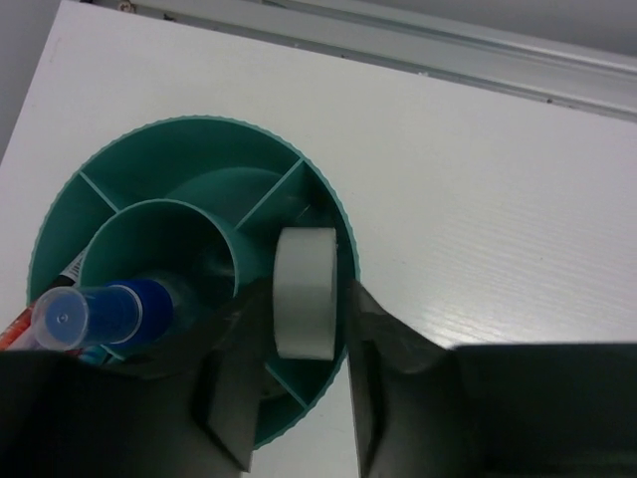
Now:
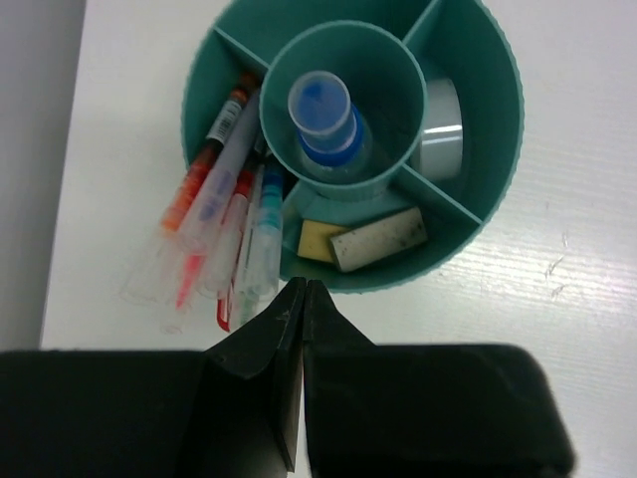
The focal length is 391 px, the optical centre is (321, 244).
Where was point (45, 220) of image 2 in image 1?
out of view
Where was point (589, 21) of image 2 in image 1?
[485, 178]
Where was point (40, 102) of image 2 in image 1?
out of view
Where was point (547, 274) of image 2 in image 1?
hidden
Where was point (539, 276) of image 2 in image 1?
hidden
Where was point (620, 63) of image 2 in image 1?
[512, 221]
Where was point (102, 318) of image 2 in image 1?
out of view
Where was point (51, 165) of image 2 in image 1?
out of view
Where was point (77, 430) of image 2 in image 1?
on the gripper
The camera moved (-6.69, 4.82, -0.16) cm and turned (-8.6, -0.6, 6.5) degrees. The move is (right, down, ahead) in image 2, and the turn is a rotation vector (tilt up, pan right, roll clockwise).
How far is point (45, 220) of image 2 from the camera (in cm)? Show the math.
In image 1: out of view, so can't triangulate
Depth ≈ 36.5 cm
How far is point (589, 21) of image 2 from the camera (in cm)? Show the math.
In image 1: (485, 178)
Lens distortion: small
Without the rotation = (485, 178) rotated by (8.6, 0.6, -6.5) degrees = (484, 96)
Parallax in x = 484 − 589 = -105 px
Pixels from centre = 484 − 321 = 163 px
Depth = (focal length × move right − pixels from centre × move ahead) / parallax = (391 × (-6.69) − 163 × (-0.16)) / (-105) = (-2615.79 − (-26.08)) / (-105) = -2589.71 / (-105) = 24.7 cm
